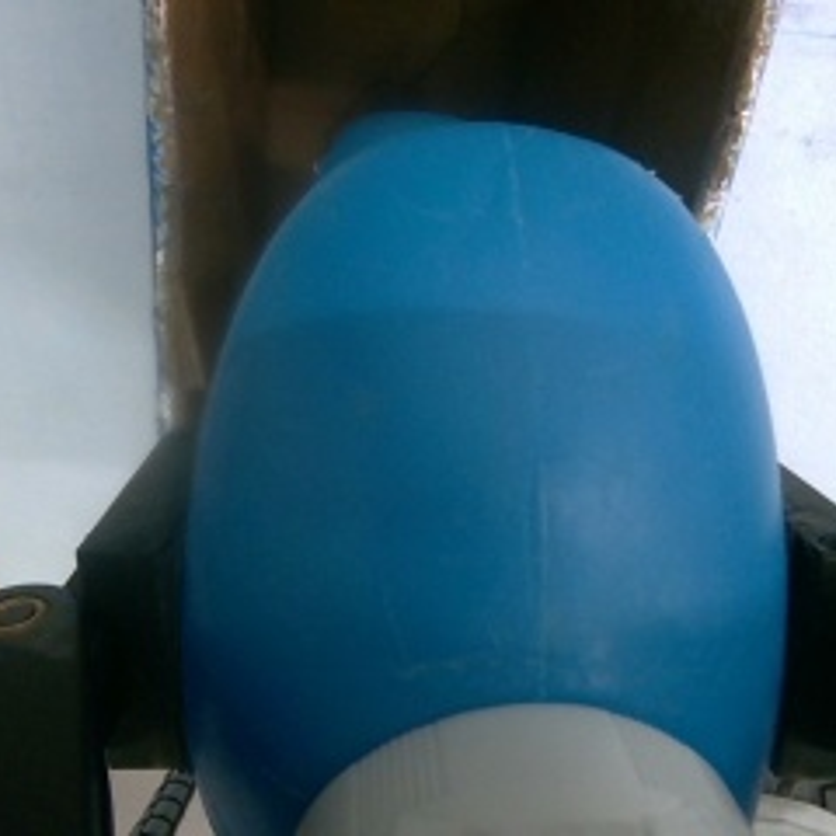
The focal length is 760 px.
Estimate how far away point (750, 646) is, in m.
0.069
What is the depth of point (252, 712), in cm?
6.7
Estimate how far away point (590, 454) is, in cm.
6.7
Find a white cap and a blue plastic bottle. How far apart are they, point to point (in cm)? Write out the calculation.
White cap: pixel (524, 771), depth ≈ 5.5 cm
Blue plastic bottle: pixel (485, 513), depth ≈ 6.5 cm
Gap across the image ≈ 1.8 cm
Depth gap = 6.5 - 5.5 = 1.0 cm
Distance = sqrt(gap across the image^2 + depth gap^2) = sqrt(1.8^2 + 1.0^2) = 2.1 cm
